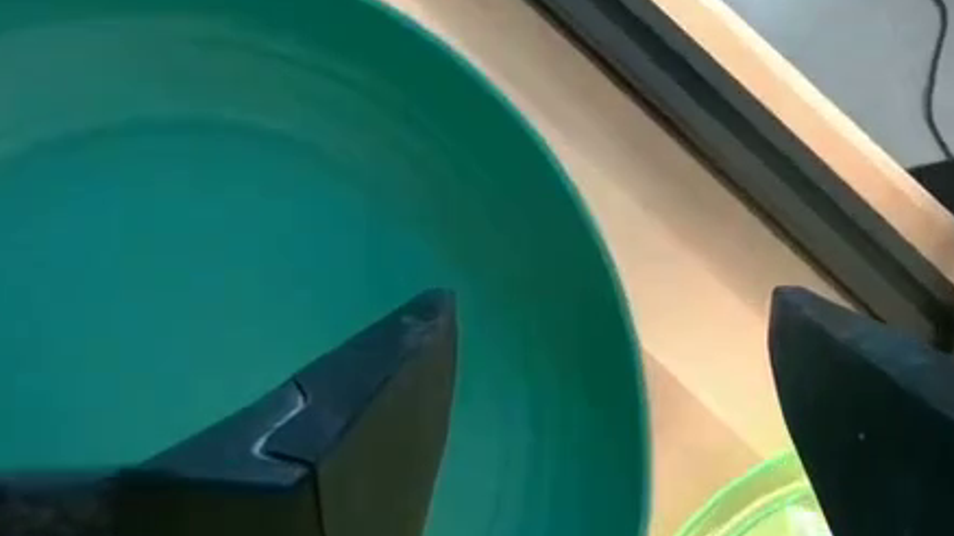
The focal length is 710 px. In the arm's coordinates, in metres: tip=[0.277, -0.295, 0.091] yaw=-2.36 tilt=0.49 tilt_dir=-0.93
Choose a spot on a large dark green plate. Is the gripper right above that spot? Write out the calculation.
Large dark green plate: at (197, 160)
Spot straight below the gripper: (590, 311)
Gap right in the picture ~ -0.108 m
Gap up in the picture ~ 0.041 m
Picture right, in the arm's axes = (cos(yaw), sin(yaw)) = (cos(-2.36), sin(-2.36)) = (-0.710, -0.704)
Picture up, in the arm's axes = (-sin(yaw), cos(yaw)) = (0.704, -0.710)
Move = gap right * picture right + gap up * picture up = -0.108 * (-0.710, -0.704) + 0.041 * (0.704, -0.710) = (0.106, 0.047) m
Target = tip + move = (0.277, -0.295) + (0.106, 0.047) = (0.383, -0.248) m
Length of the move = sqrt(0.106**2 + 0.047**2) = 0.116 m
Lined up (within 0.02 m)? 0.116 >= 0.02, so no
